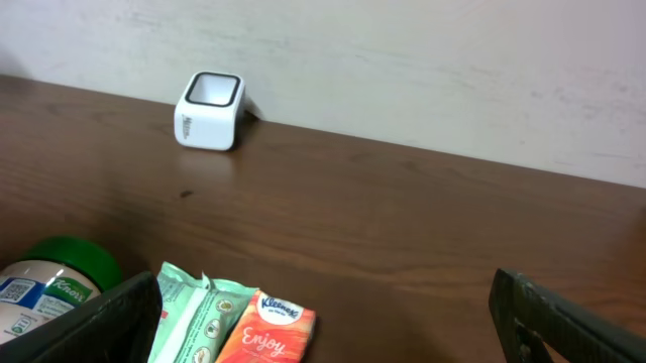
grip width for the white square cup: 9.0 cm
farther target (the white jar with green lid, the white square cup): the white square cup
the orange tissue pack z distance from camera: 22.4 cm
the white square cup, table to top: 8.4 cm
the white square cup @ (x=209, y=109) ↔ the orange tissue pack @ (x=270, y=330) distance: 34.2 cm
